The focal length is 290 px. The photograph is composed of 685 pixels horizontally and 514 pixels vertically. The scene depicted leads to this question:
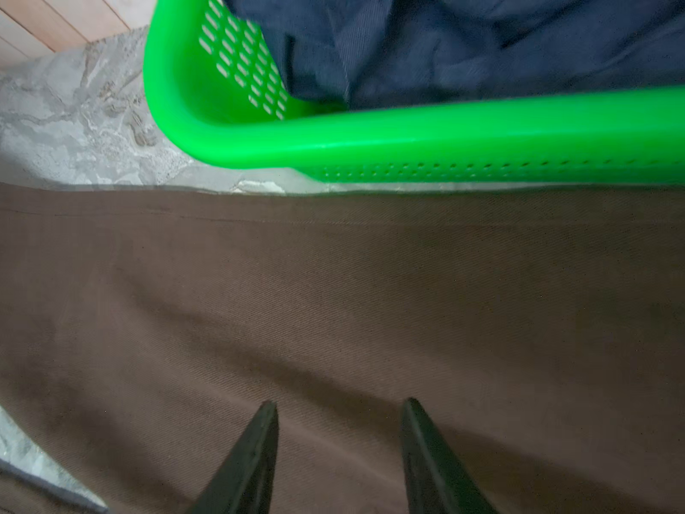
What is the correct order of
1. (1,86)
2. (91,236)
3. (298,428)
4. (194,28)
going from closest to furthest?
(194,28) < (298,428) < (91,236) < (1,86)

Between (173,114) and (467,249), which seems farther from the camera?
(467,249)

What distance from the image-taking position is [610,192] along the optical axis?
0.154m

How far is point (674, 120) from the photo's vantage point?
0.223 feet

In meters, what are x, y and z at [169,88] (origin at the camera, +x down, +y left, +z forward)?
(-0.071, 0.078, 0.127)

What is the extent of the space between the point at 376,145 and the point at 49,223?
1.177 feet

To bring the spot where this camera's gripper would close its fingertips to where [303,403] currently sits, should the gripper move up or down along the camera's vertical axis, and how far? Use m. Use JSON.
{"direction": "down", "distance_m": 0.034}

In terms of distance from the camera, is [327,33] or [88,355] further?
[88,355]

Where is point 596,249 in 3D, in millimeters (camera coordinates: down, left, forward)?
(-4, -130, 150)

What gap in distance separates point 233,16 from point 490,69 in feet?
0.463

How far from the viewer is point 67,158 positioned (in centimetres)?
29.6

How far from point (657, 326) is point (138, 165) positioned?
1.234 ft

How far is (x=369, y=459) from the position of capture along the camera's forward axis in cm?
15.9

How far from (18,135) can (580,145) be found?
1.740 feet

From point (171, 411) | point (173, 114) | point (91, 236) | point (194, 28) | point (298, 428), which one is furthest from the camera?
point (91, 236)

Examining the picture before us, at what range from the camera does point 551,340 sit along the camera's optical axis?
0.485 feet

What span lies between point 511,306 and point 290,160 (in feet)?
0.441

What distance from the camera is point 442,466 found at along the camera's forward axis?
0.219 feet

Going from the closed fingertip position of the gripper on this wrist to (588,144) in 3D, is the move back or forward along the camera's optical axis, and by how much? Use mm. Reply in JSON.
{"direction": "back", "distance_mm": 19}

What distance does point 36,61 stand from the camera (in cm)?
36.2

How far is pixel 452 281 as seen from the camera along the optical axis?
16.7cm

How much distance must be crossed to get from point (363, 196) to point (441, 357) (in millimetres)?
103

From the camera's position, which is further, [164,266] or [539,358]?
[164,266]

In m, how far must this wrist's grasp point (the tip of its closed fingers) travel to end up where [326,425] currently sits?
0.085

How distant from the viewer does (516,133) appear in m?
0.078

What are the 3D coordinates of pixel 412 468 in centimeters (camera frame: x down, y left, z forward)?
(5.7, -2.0, 8.4)

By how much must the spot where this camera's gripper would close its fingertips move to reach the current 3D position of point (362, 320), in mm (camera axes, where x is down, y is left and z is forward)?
(-13, -15, 81)
